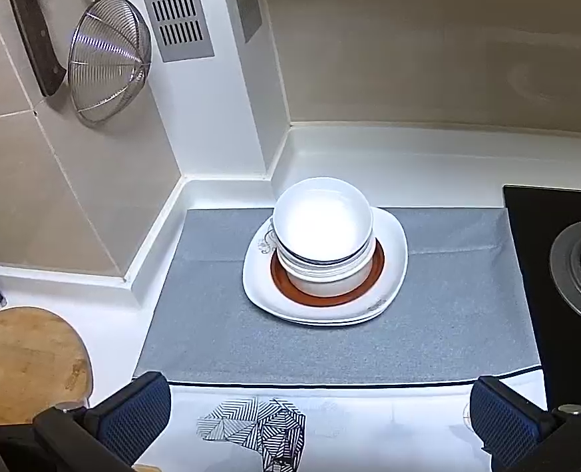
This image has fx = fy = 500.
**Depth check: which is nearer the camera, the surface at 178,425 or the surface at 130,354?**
Pretty sure it's the surface at 178,425.

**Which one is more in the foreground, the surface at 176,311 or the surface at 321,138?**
It's the surface at 176,311.

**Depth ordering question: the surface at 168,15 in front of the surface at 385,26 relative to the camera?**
Yes.

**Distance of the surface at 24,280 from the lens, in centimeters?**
72.1 cm.

